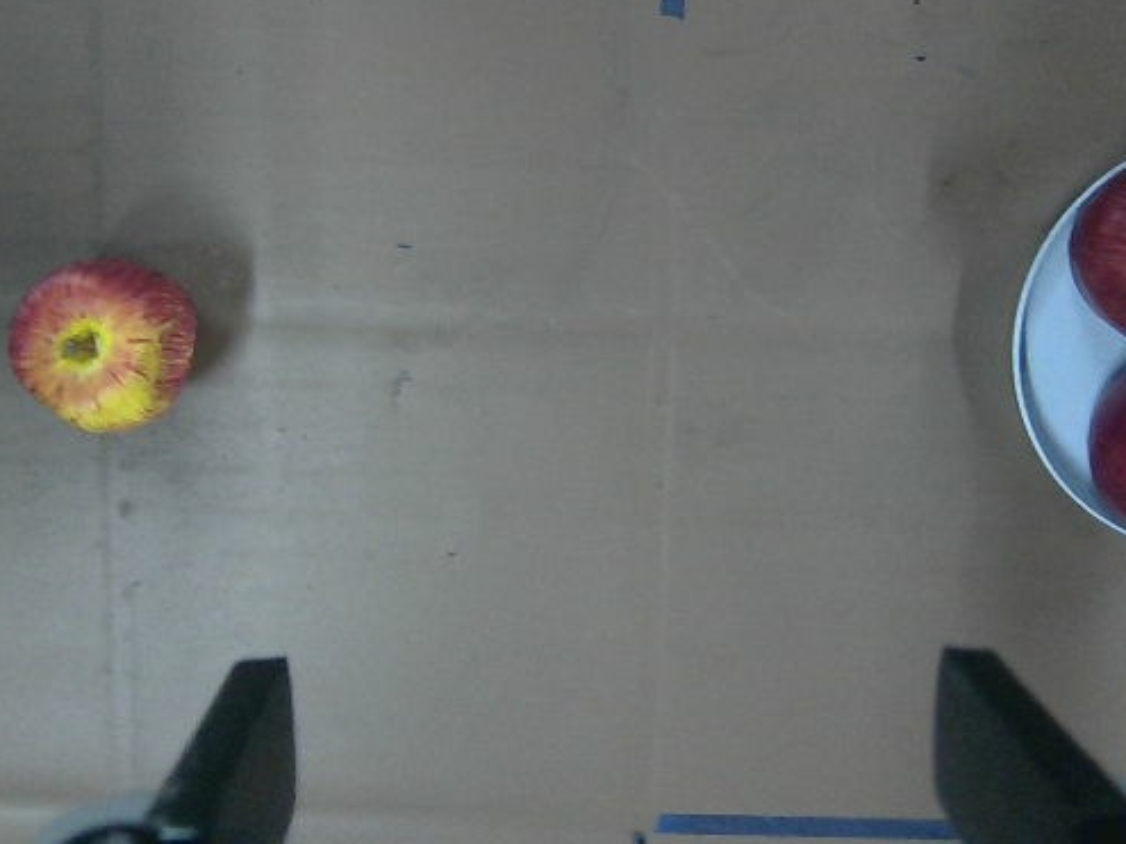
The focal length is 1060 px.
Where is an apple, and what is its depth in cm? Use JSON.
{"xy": [103, 333], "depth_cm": 40.8}
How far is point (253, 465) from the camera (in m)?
0.477
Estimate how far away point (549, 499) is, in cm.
47.9
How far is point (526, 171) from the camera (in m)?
0.463
